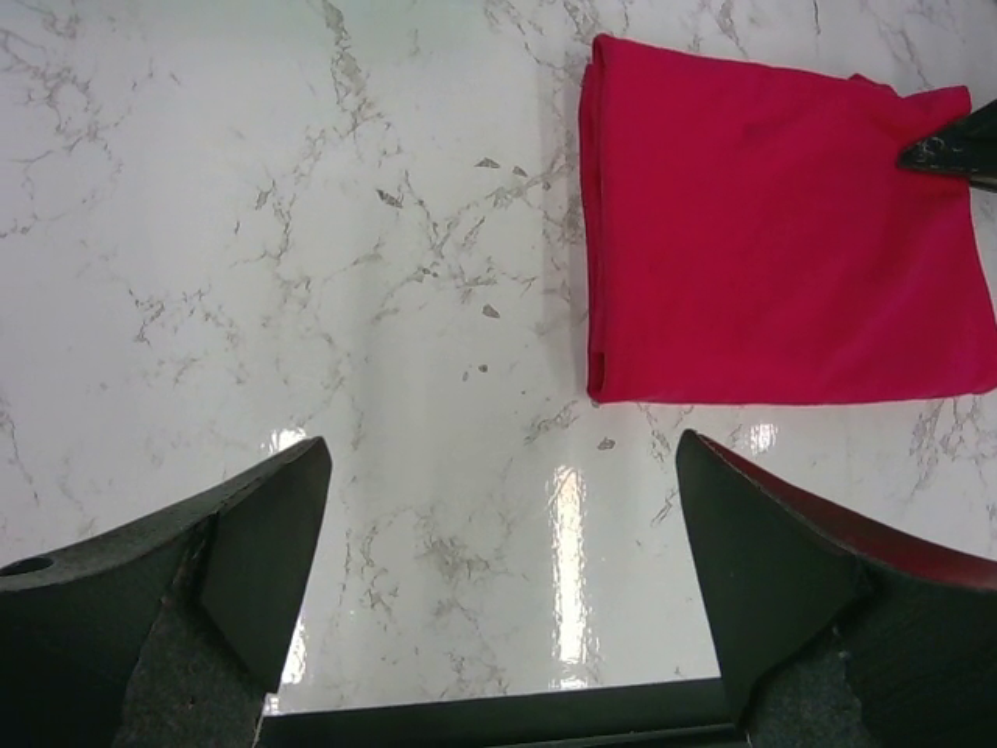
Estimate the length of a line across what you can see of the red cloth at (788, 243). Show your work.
Real size: about 22.0 cm
Endpoints: (788, 70), (788, 402)
Size in pixels = 402 - 70 = 332 px
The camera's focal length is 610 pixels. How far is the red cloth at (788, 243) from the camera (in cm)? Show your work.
Distance = focal length * real size / size in pixels = 610 * 22.0 / 332 = 40.4 cm
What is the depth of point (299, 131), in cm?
34.8
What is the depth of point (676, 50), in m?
0.39
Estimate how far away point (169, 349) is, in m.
0.32
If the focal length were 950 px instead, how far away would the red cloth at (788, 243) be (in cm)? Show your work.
Distance = focal length * real size / size in pixels = 950 * 22.0 / 332 = 63.0 cm
